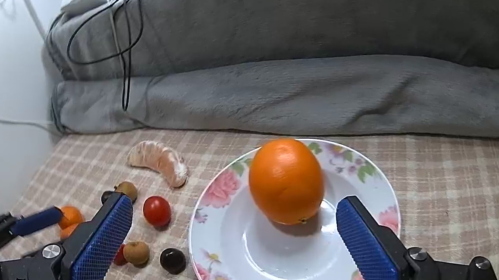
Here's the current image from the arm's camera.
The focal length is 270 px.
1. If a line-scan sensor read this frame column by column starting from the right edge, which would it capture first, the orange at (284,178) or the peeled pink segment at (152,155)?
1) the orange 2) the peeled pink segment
1) the orange
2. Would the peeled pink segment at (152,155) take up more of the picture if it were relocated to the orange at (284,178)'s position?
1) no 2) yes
2) yes
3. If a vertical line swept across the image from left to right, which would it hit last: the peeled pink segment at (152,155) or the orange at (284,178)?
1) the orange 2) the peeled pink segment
1) the orange
